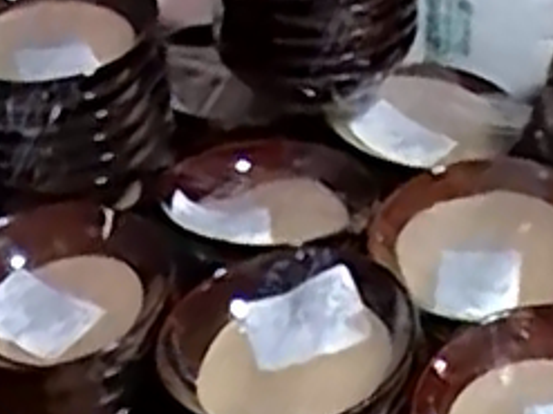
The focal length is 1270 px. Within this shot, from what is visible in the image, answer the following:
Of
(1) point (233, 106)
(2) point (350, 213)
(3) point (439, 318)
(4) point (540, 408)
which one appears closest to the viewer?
(4) point (540, 408)

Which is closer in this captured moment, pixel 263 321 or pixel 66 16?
pixel 263 321

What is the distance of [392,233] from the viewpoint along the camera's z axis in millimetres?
799

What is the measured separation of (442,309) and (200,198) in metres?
0.185

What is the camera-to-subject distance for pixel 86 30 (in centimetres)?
82.5

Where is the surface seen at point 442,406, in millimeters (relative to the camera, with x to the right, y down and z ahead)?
(85, 103, 659)

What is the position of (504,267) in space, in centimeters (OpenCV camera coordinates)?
(14.2, 3.8, 79.2)

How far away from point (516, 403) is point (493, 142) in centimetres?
28.0

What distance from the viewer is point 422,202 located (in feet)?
2.652

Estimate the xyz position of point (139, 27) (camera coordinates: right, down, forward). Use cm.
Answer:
(-8.8, -11.5, 81.7)

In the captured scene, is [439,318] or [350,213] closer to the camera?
[439,318]

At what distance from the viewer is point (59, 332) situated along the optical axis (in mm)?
742

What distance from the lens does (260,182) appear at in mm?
851

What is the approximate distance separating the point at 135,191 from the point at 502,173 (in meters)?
0.248

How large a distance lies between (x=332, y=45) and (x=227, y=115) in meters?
0.137

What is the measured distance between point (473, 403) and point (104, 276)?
23.5 centimetres

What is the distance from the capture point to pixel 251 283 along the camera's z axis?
0.732 m

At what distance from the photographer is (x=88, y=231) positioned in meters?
0.805

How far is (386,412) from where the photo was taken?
27.60 inches

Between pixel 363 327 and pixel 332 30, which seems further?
pixel 332 30

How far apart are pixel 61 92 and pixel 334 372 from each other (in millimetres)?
225

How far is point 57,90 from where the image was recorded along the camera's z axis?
2.424ft

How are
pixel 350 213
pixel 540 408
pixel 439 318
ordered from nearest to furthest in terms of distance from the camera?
pixel 540 408
pixel 439 318
pixel 350 213
